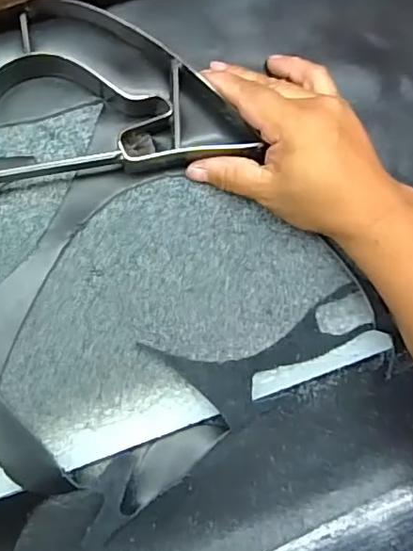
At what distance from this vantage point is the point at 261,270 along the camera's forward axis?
38.2cm

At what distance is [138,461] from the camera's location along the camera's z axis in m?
0.38

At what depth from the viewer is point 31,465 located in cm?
33.6

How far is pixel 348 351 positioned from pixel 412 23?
9.78 inches

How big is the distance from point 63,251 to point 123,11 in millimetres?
174

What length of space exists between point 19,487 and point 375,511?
251mm

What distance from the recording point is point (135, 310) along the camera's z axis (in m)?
0.36

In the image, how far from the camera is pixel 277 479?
1.314ft

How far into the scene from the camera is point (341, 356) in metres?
0.38

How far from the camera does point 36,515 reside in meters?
0.37

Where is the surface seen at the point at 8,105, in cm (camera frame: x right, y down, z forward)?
(-13.9, -11.9, 36.2)

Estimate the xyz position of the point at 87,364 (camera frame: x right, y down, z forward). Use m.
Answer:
(-0.081, 0.060, 0.354)

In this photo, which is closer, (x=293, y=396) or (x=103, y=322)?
(x=103, y=322)

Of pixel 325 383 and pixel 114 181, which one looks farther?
pixel 325 383

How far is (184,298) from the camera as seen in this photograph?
37.1 cm

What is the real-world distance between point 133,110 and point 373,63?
0.18m

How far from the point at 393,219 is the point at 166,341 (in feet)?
0.53

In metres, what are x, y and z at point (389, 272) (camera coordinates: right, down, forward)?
(0.109, -0.001, 0.343)

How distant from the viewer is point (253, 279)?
14.95 inches

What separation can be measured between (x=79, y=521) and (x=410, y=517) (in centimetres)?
23.4

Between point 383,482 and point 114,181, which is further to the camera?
point 383,482
